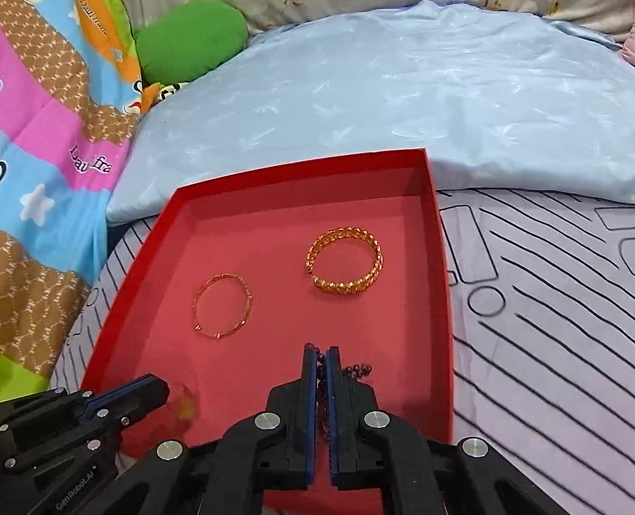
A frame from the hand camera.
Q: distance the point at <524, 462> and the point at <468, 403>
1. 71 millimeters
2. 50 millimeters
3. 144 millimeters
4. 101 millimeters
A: 2
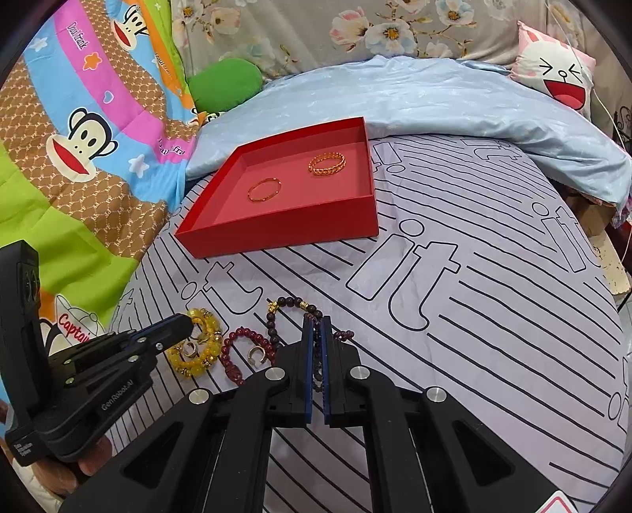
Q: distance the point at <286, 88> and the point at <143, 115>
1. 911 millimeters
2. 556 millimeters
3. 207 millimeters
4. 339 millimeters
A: 2
